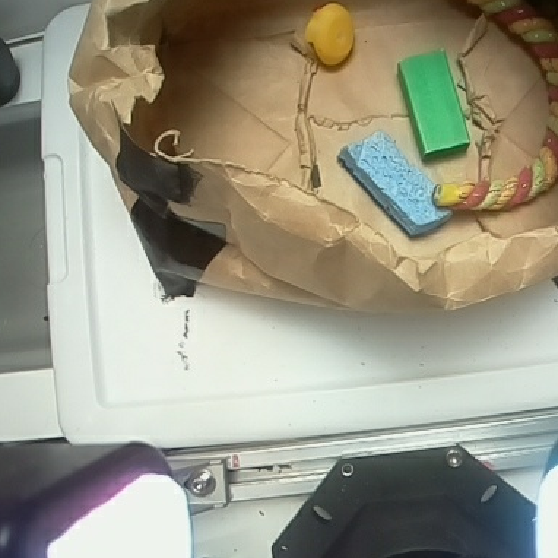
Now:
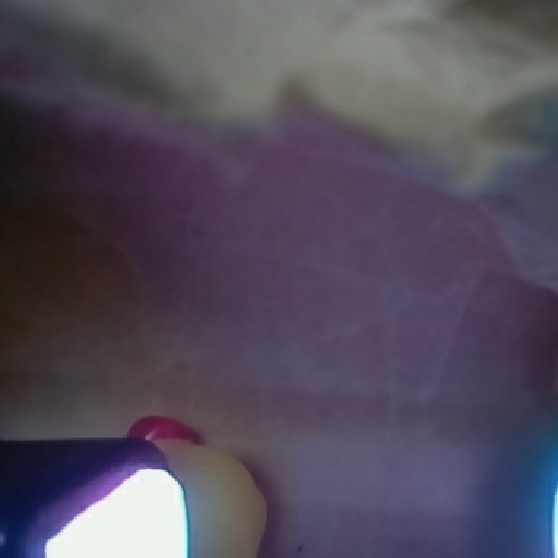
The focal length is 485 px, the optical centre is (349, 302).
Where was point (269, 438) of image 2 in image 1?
[354, 12]
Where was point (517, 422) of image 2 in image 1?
out of view
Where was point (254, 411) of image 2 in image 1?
[348, 4]
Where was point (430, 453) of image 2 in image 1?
[401, 8]
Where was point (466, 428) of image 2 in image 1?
out of view
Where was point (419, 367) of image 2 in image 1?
out of view
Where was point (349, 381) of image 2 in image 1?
out of view
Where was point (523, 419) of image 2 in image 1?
out of view
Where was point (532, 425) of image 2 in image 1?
out of view
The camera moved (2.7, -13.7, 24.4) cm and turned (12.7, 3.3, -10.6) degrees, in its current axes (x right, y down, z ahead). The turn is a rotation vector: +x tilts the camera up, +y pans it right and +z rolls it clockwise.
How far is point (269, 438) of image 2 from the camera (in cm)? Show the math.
Same point in image 1: (354, 12)
Lens distortion: too large to triangulate
Depth by eye: about 8.8 cm
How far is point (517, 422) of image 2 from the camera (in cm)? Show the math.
Same point in image 1: out of view, so can't triangulate
Depth by eye: about 8.9 cm
